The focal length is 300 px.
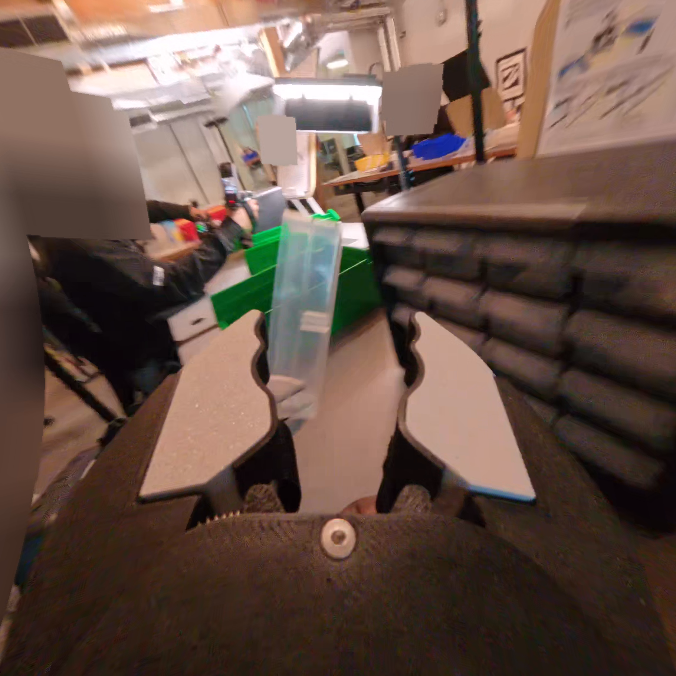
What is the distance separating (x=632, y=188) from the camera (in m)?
0.150

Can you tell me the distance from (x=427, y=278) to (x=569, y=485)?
23.1cm

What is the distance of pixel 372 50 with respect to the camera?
4843 mm

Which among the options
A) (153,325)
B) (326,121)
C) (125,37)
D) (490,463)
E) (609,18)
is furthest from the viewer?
(125,37)

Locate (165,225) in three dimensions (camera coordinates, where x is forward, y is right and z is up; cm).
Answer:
(186.4, -109.4, 71.0)

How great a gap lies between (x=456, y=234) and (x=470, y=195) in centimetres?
3.9

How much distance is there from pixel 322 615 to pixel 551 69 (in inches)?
25.16

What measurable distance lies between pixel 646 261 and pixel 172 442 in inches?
7.73

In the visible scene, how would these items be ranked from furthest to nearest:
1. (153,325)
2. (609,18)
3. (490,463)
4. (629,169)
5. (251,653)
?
(153,325), (609,18), (629,169), (490,463), (251,653)

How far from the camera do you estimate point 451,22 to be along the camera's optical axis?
4.053 m

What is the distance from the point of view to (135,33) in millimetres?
3245

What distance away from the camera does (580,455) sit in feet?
0.734

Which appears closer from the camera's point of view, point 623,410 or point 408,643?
point 408,643

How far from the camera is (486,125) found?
170.5cm

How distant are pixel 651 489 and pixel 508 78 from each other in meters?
3.343

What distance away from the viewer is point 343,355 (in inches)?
18.86

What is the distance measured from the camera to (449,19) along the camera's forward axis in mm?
4045

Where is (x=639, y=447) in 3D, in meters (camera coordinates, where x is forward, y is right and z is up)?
(0.189, 0.188, -0.068)

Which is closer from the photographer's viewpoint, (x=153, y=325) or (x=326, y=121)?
(x=326, y=121)

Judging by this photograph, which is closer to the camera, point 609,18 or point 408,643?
point 408,643

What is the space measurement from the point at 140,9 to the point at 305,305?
19.029 feet

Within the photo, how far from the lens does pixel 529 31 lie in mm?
3423

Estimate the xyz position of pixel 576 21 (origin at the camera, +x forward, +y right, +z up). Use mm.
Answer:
(380, 308, 412)
